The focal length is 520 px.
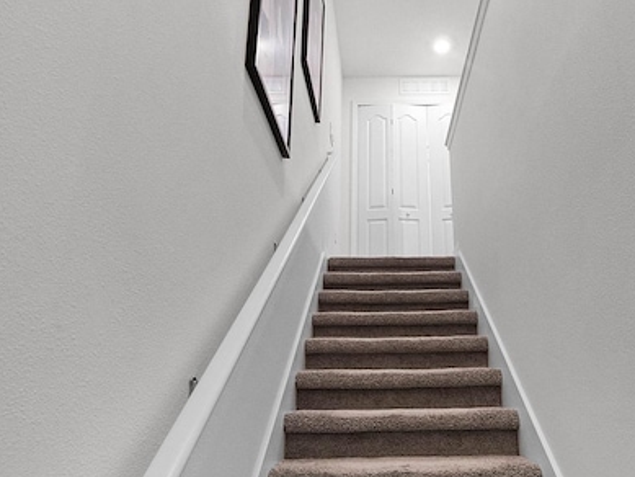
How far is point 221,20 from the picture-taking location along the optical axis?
4.50 feet

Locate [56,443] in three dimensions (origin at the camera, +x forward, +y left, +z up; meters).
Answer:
(0.64, 0.30, -0.24)

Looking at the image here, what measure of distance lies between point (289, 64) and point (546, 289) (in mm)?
1438

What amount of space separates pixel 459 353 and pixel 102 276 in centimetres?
187

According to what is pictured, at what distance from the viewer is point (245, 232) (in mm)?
1566

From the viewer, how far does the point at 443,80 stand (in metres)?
5.89

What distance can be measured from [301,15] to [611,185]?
2113 mm

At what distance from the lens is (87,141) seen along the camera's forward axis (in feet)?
2.41

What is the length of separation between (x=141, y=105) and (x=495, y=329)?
180cm

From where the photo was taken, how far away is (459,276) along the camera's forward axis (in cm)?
310

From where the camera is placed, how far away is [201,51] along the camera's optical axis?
3.98 ft

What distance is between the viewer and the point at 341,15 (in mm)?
4991

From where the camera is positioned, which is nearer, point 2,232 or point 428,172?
point 2,232

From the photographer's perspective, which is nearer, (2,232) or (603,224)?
(2,232)

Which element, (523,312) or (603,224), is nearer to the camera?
(603,224)

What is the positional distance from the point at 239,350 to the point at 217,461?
0.23 meters

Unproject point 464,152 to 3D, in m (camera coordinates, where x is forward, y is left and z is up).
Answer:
(3.02, -0.89, 0.51)

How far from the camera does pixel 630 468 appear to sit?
98 centimetres

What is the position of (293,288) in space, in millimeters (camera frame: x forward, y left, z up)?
(2182, 93, -210)

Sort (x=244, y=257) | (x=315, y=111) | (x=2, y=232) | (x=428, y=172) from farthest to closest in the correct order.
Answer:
(x=428, y=172) > (x=315, y=111) > (x=244, y=257) > (x=2, y=232)

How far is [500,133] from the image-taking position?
2140 millimetres

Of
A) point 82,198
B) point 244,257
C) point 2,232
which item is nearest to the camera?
point 2,232

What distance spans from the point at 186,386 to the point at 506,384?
1.38 meters
